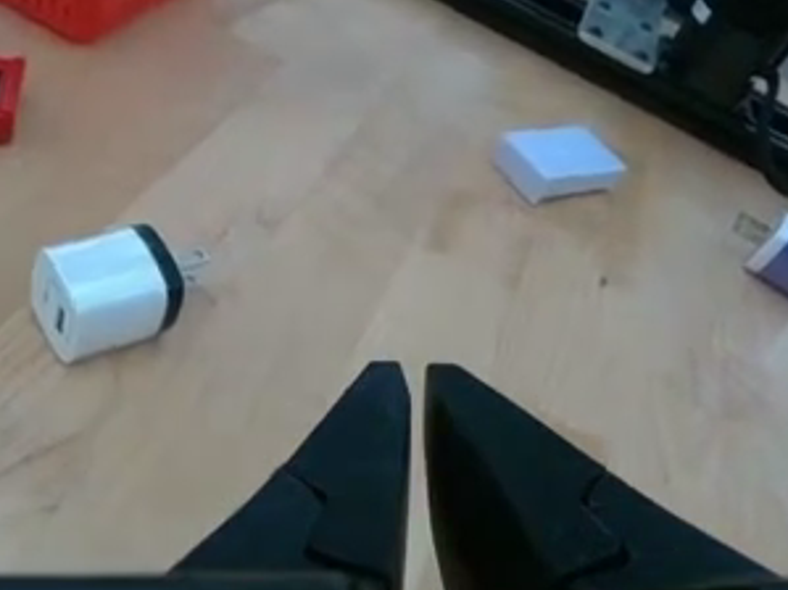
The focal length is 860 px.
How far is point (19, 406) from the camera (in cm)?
23.1
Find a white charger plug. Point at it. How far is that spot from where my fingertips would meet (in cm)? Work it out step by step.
Where the fingertips would meet: pixel (413, 392), depth ≈ 11.0 cm
White charger plug: pixel (109, 288), depth ≈ 23.6 cm
Forward = object depth - fingertip depth = 23.6 - 11.0 = 12.6 cm
Right of the fingertips ≈ -7.2 cm
Down from the fingertips ≈ -0.7 cm
Straight-line distance = √(forward² + right² + down²) = √(12.6² + (-7.2)² + (-0.7)²) = 14.5 cm
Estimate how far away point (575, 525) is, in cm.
6.5
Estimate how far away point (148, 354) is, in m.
0.26
